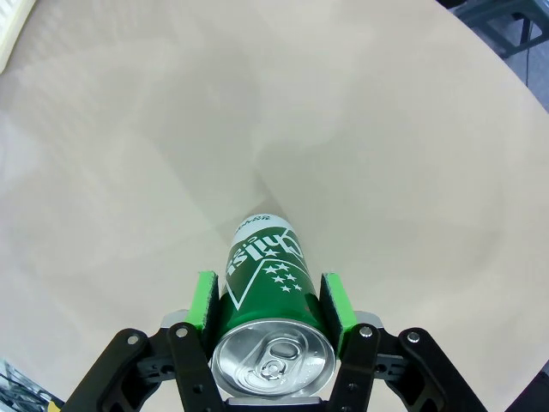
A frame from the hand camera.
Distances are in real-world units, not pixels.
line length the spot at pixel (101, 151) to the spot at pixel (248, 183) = 122 millimetres
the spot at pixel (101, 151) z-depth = 218 millimetres
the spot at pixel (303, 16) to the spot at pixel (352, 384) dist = 230 millimetres
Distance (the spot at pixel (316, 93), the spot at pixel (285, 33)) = 52 millimetres
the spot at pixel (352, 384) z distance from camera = 76 millimetres
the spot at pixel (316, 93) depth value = 214 millimetres
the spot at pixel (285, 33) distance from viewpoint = 202 millimetres
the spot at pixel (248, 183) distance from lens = 228 millimetres
